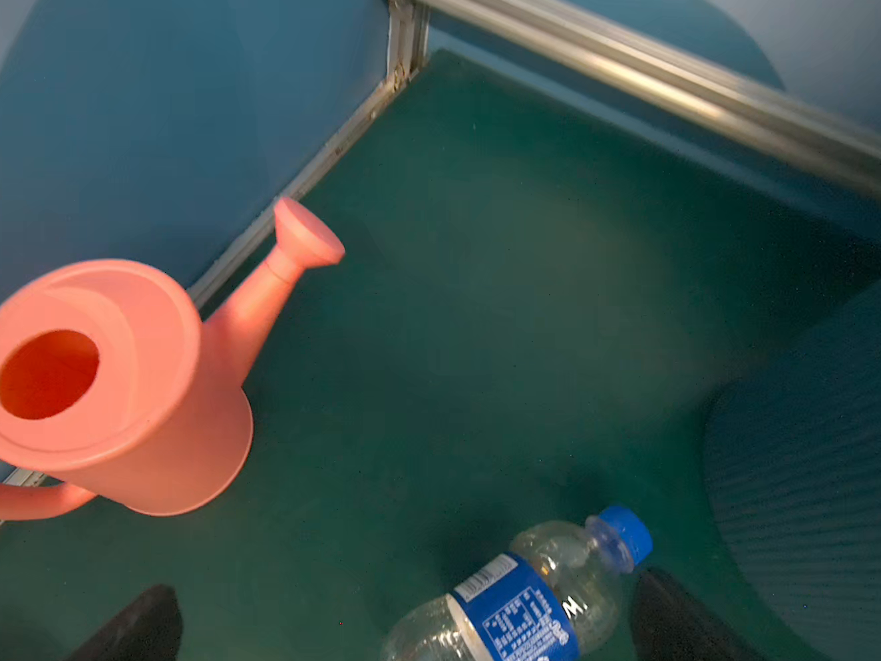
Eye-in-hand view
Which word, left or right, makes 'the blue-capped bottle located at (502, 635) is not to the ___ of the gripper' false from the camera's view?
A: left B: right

B: right

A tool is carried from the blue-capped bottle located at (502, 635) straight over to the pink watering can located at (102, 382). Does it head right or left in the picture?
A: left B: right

A: left

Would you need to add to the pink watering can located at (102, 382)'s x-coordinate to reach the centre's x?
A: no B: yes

B: yes

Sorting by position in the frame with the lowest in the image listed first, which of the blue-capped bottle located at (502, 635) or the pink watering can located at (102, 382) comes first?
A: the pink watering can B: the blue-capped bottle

B: the blue-capped bottle

